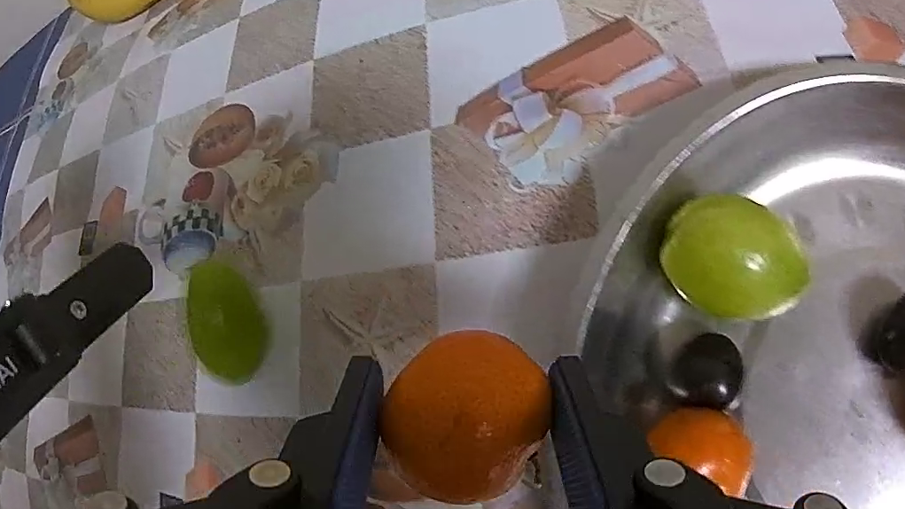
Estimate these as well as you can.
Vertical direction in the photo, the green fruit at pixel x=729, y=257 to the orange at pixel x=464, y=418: down.
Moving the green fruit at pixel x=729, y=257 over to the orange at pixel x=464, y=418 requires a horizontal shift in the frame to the left.
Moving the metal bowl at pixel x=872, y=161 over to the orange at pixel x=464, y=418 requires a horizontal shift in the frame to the left.
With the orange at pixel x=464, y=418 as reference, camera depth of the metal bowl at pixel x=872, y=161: farther.
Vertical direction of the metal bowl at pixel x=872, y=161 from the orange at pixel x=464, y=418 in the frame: up
